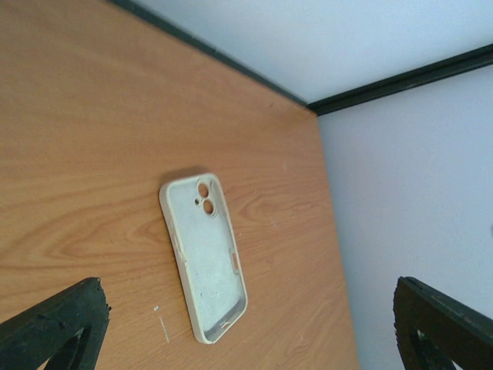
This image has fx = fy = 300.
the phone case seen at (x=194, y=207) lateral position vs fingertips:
51 millimeters left
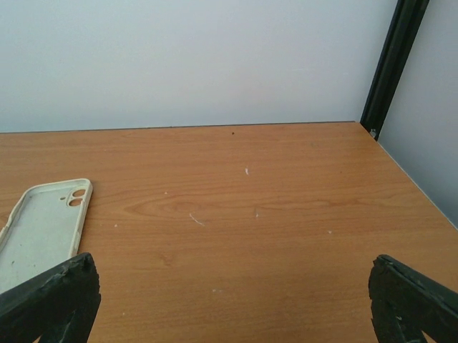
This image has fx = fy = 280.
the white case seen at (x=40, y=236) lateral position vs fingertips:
194 millimeters left
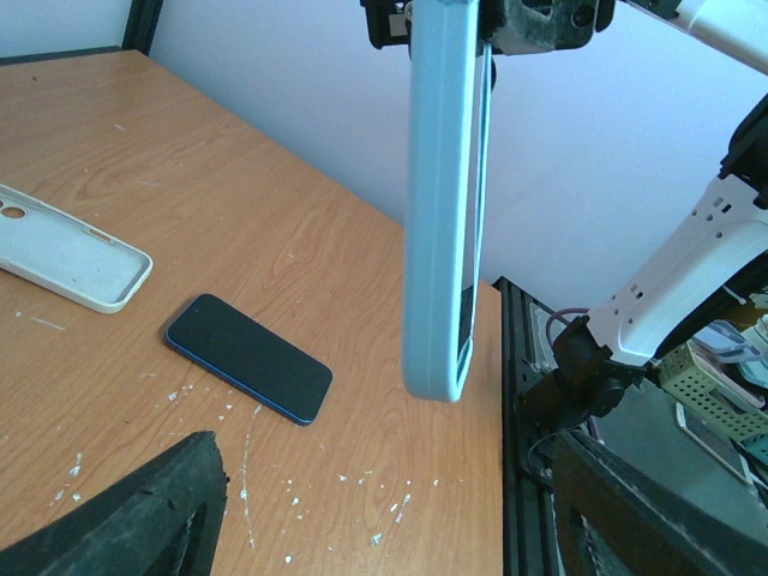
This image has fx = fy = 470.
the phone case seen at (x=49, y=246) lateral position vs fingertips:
280 millimeters left
